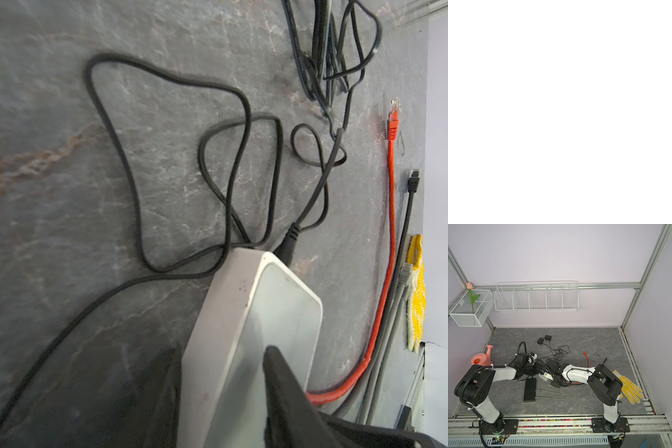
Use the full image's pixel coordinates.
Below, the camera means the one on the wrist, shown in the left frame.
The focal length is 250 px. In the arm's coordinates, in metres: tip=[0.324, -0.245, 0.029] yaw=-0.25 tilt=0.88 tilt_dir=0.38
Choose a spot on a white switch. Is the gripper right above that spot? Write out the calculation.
White switch: at (254, 322)
Going straight down, the gripper lands at: (214, 366)
Gap right in the image ≈ 0.013 m
Gap up in the image ≈ 0.015 m
Image right, in the arm's axes = (cos(yaw), sin(yaw)) = (cos(-0.25), sin(-0.25)) = (0.969, -0.247)
Image up, in the arm's axes = (-sin(yaw), cos(yaw)) = (0.247, 0.969)
Move = gap right × image right + gap up × image up = 0.013 × (0.969, -0.247) + 0.015 × (0.247, 0.969) = (0.016, 0.011) m
Target = tip + move = (0.324, -0.245) + (0.016, 0.011) = (0.340, -0.234) m
Distance to move = √(0.016² + 0.011²) = 0.019 m
Lined up (within 0.02 m)? 0.019 < 0.02, so yes
